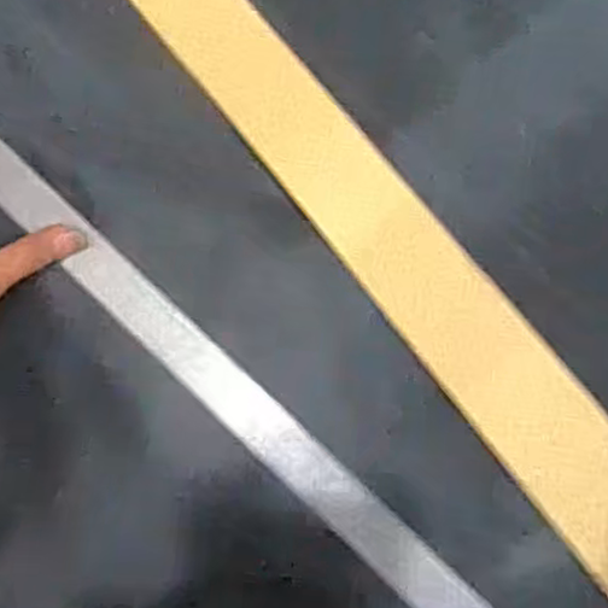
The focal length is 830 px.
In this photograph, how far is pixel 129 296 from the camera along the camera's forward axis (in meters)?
0.526

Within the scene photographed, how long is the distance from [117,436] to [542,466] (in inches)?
10.13

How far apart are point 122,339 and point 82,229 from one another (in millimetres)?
73

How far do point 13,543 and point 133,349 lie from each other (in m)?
0.129

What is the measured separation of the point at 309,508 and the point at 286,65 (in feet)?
0.887

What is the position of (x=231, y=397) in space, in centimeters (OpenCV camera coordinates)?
(-4.5, 5.6, 52.2)

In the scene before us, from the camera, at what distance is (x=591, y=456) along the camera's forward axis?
49.4 centimetres

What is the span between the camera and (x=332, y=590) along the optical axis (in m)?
0.508

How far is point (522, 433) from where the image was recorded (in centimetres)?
50.1

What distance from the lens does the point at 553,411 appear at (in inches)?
19.62

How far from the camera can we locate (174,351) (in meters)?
0.525

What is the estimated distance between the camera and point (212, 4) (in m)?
0.510

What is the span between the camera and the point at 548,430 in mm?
499

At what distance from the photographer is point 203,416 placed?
52.4 centimetres

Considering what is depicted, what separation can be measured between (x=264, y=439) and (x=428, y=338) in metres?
0.117

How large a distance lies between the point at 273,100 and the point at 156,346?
171 millimetres

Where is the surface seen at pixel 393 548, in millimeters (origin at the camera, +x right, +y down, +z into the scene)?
(53, 142, 507)

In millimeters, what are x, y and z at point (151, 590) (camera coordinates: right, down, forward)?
(-90, 167, 514)
